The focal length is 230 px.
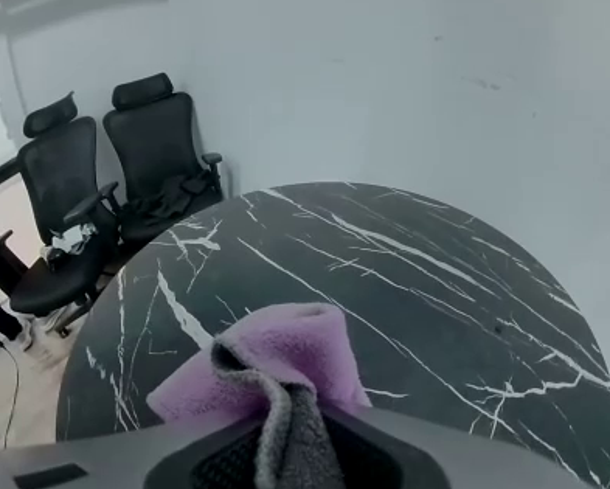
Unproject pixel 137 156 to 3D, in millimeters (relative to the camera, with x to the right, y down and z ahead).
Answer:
(-910, -518, 1126)

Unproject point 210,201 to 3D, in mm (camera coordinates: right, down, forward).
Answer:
(-469, -226, 1136)

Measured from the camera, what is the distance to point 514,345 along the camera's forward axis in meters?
0.220

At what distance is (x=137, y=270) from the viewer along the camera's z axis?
33.1cm

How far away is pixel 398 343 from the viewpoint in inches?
9.16

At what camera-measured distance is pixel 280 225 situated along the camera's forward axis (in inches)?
16.71

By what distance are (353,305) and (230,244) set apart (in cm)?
22.4

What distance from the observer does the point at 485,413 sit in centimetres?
16.1

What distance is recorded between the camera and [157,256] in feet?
1.177

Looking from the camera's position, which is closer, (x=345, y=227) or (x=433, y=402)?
(x=433, y=402)

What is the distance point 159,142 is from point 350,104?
1.092m

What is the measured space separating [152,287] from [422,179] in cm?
62.1

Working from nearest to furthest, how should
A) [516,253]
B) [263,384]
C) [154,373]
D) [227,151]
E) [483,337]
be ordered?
[263,384], [154,373], [483,337], [516,253], [227,151]

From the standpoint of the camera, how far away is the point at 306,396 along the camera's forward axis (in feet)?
0.276

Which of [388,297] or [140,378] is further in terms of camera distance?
[388,297]

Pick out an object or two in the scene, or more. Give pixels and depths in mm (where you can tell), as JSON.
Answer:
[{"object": "plain white wall", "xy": [464, 48]}, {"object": "cloth", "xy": [273, 356], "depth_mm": 93}]

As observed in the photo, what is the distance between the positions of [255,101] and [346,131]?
456 millimetres

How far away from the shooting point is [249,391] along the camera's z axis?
0.085m
